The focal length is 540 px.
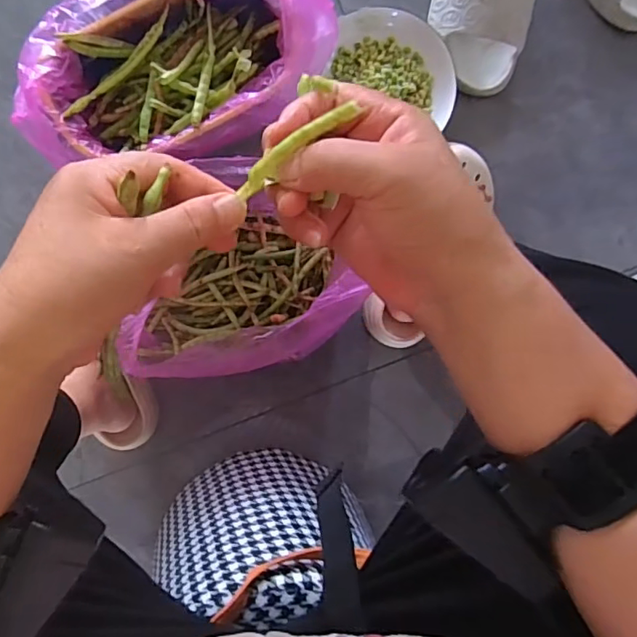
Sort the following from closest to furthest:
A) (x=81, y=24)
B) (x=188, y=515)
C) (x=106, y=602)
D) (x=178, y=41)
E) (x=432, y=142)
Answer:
1. (x=432, y=142)
2. (x=106, y=602)
3. (x=81, y=24)
4. (x=178, y=41)
5. (x=188, y=515)

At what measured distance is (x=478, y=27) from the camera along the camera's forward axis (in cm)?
65.3

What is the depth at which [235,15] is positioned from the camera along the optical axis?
528 mm

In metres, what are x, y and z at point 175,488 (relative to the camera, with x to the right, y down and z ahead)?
(-0.196, 0.224, 0.711)

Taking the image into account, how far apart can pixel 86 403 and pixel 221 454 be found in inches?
9.51

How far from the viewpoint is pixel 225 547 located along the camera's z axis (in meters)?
0.52

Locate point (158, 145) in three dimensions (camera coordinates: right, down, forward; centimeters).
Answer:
(-15.8, -16.8, 49.2)

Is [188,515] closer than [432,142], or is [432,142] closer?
[432,142]

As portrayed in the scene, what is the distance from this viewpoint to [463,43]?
68.3cm

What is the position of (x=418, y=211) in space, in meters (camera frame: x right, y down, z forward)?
(0.037, -0.042, 0.213)

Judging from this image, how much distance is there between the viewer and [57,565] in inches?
8.80

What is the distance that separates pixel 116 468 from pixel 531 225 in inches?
24.64

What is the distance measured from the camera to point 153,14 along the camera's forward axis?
1.593 ft

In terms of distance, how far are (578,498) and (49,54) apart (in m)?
0.53

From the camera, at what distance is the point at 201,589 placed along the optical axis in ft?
1.57

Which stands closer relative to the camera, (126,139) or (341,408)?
(126,139)

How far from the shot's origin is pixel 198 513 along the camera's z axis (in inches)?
23.66

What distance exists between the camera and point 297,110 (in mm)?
234

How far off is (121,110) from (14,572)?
0.44m

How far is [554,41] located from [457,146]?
0.616 ft

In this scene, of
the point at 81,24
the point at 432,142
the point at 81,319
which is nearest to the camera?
the point at 81,319

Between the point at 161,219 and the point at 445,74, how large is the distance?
56.7cm

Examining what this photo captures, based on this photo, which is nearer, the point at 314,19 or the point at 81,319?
the point at 81,319
